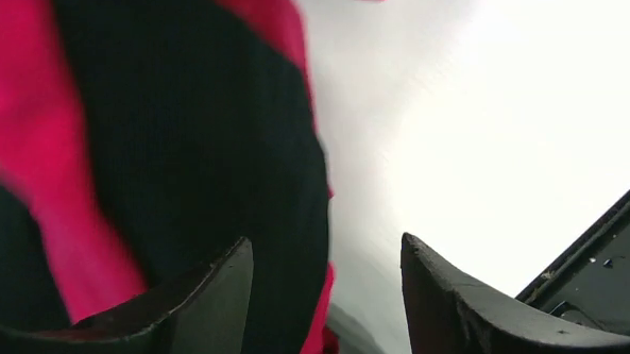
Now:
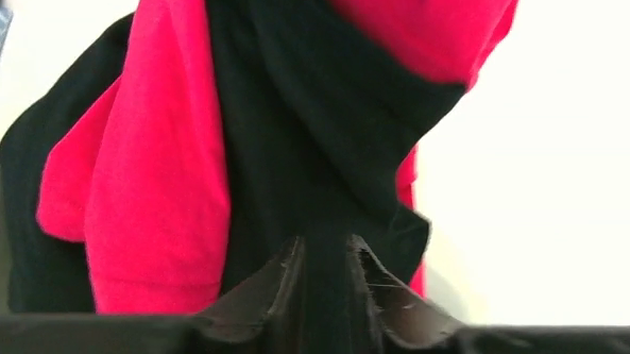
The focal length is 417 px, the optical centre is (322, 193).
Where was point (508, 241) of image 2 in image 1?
[432, 217]
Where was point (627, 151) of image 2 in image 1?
[514, 146]
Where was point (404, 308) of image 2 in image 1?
on the gripper
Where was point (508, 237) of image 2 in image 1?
[431, 213]
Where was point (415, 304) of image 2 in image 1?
on the gripper
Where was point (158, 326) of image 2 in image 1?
on the gripper
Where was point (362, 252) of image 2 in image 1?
on the gripper
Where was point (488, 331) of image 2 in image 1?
on the gripper
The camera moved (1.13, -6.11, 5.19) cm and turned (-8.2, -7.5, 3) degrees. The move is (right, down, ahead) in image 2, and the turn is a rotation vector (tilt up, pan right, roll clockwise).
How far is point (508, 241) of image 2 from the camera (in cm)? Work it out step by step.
Same point in image 1: (432, 217)
Lens distortion: small
Corrected for the turn = (432, 217) rotated by (8.2, 7.5, -3) degrees = (493, 149)
Shift in y = 149 − 241 = -92 px
Pixels from centre = 149 − 193 = -44 px
Depth = (focal length × move down − pixels from centre × move ahead) / shift = (417 × (-6.11) − (-44) × 5.19) / (-92) = (-2547.87 − (-228.36)) / (-92) = -2319.51 / (-92) = 25.2 cm
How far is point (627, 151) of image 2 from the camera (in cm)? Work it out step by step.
Same point in image 1: (514, 146)
Lens distortion: small
Corrected for the turn = (514, 146) rotated by (8.2, 7.5, -3) degrees = (587, 65)
Shift in y = 65 − 151 = -86 px
Pixels from centre = 65 − 193 = -128 px
Depth = (focal length × move down − pixels from centre × move ahead) / shift = (417 × (-6.11) − (-128) × 5.19) / (-86) = (-2547.87 − (-664.32)) / (-86) = -1883.55 / (-86) = 21.9 cm
